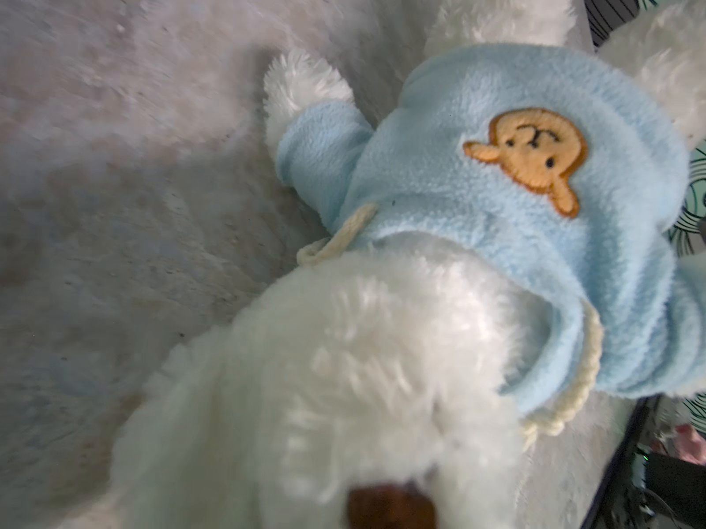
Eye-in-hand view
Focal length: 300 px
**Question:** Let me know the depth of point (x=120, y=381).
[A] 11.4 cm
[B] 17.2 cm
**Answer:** A

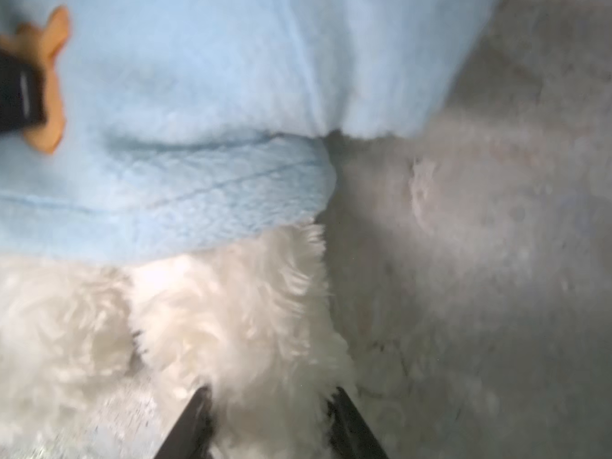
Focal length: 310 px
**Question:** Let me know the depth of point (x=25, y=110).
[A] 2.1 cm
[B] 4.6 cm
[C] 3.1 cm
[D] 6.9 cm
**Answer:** D

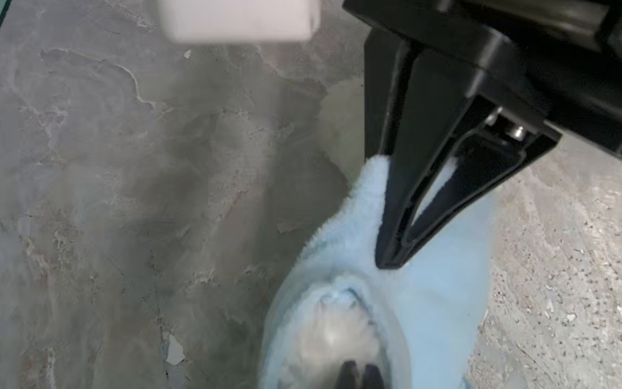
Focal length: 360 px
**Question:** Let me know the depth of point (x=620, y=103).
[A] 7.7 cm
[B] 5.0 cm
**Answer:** A

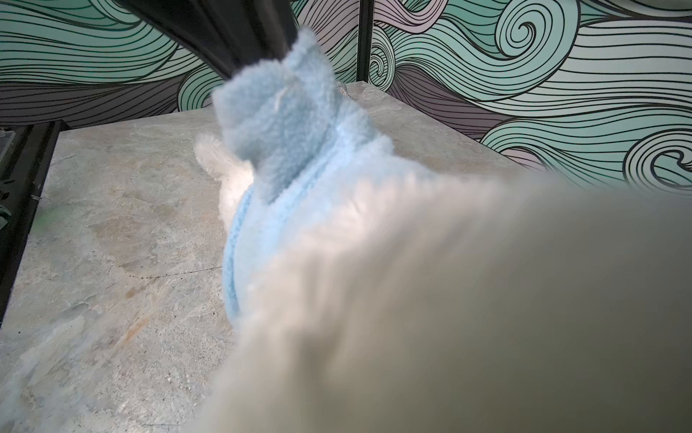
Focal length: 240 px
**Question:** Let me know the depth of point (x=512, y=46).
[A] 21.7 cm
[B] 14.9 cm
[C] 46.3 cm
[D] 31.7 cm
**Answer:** C

